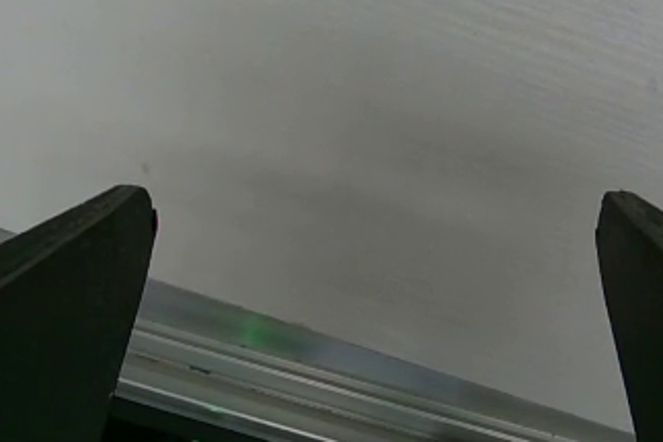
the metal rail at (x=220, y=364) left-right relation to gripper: left
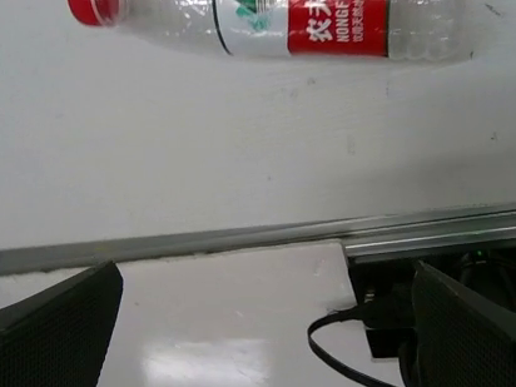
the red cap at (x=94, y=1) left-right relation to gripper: left
